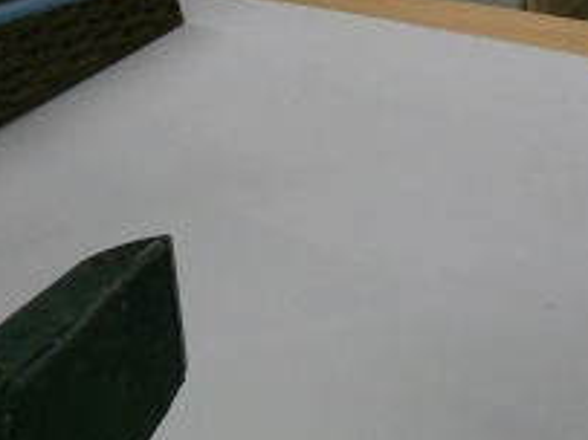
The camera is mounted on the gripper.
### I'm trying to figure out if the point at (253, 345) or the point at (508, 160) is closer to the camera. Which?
the point at (253, 345)

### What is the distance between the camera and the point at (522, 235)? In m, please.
approx. 0.294 meters

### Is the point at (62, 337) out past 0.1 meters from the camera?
no

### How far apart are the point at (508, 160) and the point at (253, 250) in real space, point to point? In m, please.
approx. 0.148 meters

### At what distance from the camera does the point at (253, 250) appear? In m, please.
approx. 0.331 meters

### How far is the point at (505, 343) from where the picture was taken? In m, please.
approx. 0.251 meters

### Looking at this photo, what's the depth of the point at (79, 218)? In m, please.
approx. 0.385 meters

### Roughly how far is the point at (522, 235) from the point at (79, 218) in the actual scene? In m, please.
approx. 0.247 meters

